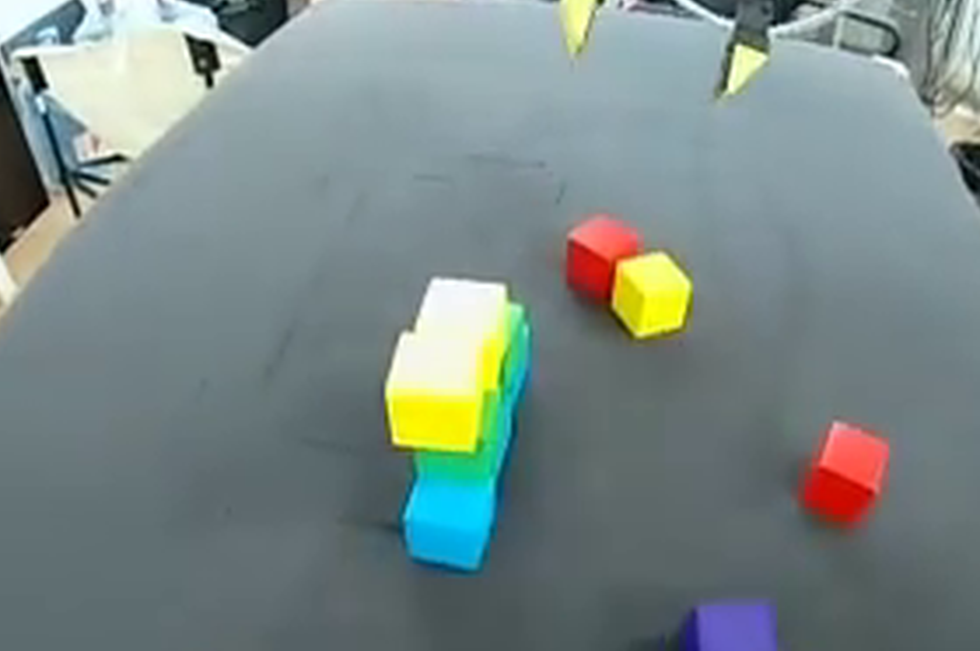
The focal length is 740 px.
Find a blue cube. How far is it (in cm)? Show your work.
Location: (453, 509)
Endpoints: (403, 521), (490, 526)
Span in the image = sqrt((490 - 403)^2 + (526 - 521)^2) = 87 px
True span ≈ 3.4 cm
Depth = focal length * true span / span in the image = 740 * 3.4 / 87 = 28.9 cm
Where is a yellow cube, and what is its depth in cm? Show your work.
Location: (435, 386)
Endpoints: (434, 334), (434, 449)
Span in the image = 449 - 334 = 115 px
True span ≈ 4.1 cm
Depth = focal length * true span / span in the image = 740 * 4.1 / 115 = 26.4 cm
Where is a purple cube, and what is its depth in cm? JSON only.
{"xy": [733, 649], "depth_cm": 24.6}
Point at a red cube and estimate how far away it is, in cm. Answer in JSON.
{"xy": [841, 481], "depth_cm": 29.6}
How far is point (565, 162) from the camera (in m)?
0.51
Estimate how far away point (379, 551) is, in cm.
30.9
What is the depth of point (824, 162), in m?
0.52
